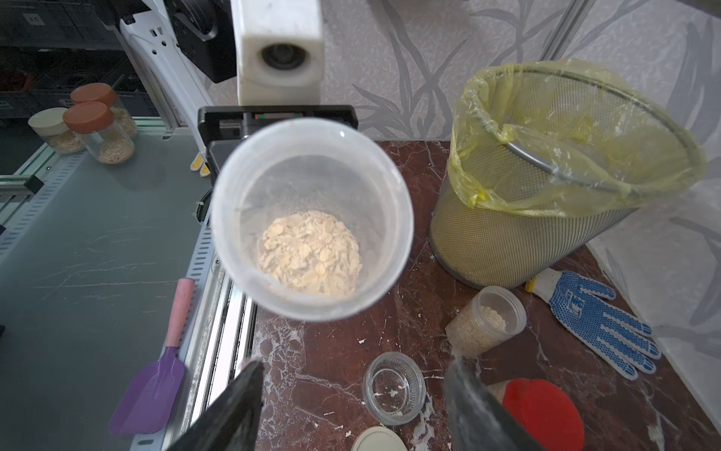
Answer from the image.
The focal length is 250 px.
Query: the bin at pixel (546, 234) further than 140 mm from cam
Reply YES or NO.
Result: YES
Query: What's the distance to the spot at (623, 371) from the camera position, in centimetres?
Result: 41.9 cm
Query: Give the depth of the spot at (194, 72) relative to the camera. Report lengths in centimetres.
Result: 37.3 cm
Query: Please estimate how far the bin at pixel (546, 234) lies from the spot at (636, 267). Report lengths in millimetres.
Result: 354 mm
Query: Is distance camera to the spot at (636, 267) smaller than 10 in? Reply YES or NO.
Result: NO
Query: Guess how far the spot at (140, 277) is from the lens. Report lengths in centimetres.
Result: 46.8 cm
